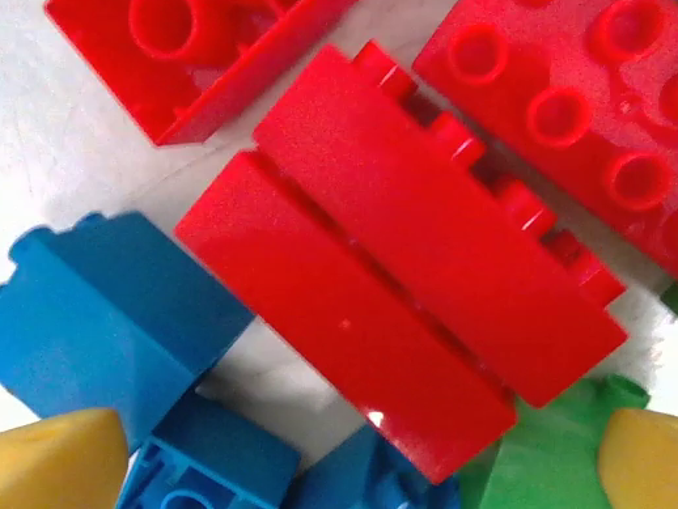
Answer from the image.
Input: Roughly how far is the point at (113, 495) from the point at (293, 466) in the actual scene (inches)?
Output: 1.7 in
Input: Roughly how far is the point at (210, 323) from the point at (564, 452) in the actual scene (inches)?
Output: 2.9 in
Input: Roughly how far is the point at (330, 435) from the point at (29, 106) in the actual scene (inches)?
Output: 4.2 in
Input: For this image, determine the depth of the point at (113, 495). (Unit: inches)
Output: 3.6 in
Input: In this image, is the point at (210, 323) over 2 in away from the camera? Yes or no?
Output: yes
